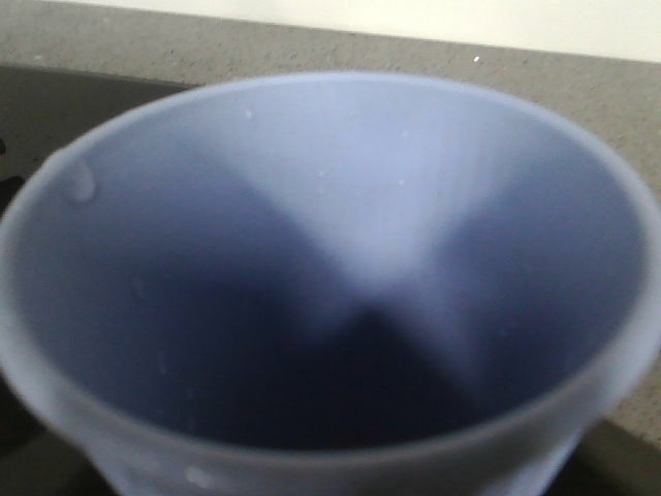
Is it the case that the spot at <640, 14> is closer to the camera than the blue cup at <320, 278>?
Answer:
No
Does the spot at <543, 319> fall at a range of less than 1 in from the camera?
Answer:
No
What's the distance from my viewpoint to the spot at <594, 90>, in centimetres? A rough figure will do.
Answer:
Its depth is about 35 cm.
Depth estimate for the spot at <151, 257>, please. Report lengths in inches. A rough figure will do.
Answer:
Depth: 4 in.
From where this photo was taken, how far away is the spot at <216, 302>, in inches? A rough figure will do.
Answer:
About 4 in.
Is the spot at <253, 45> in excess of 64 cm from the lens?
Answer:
No
